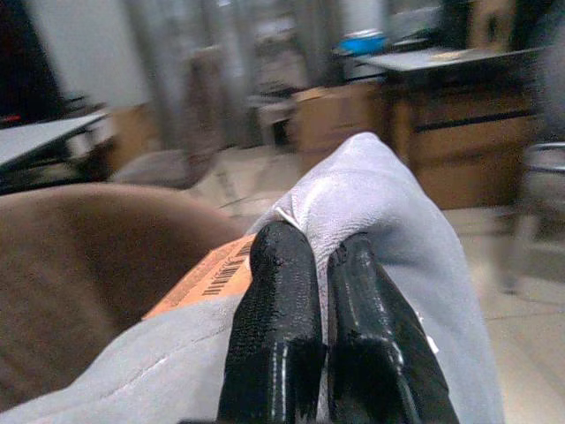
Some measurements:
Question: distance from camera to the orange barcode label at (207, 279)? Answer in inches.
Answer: 5.4 inches

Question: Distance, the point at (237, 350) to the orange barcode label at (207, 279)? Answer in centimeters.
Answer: 7.8 centimeters

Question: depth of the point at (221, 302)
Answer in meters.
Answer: 0.122 meters

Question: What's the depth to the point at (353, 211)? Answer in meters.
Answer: 0.092 meters

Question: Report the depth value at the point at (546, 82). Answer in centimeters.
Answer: 96.7 centimeters

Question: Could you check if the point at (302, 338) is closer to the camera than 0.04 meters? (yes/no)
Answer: no

